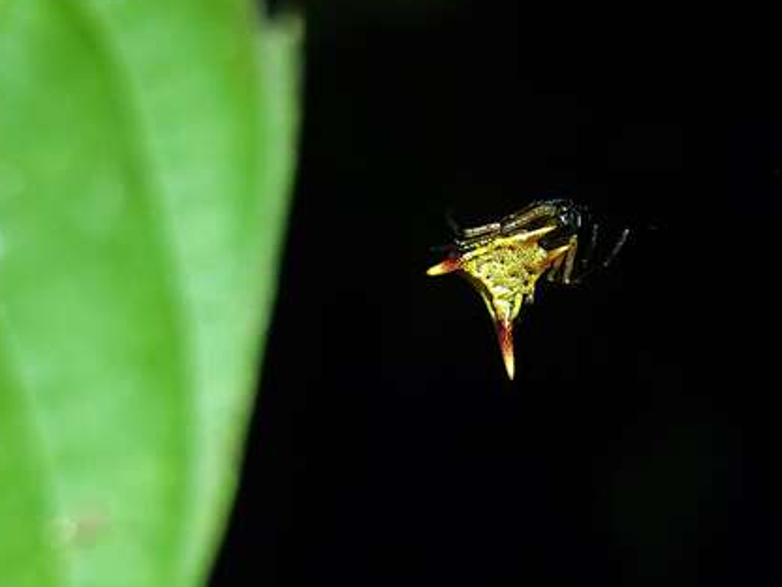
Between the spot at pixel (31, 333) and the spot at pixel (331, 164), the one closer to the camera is the spot at pixel (31, 333).
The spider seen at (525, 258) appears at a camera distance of 10.7 centimeters.
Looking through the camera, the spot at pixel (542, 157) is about 12.5 centimeters away.
